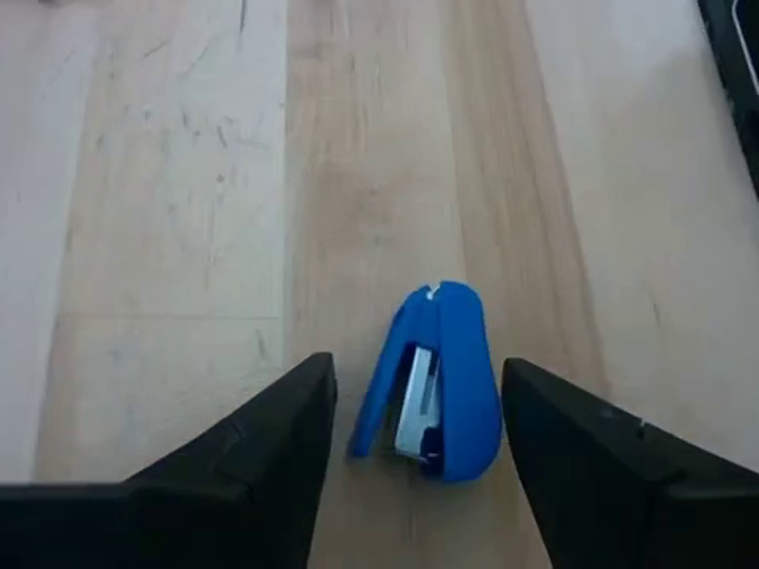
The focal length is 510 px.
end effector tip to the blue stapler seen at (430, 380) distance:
4 millimeters
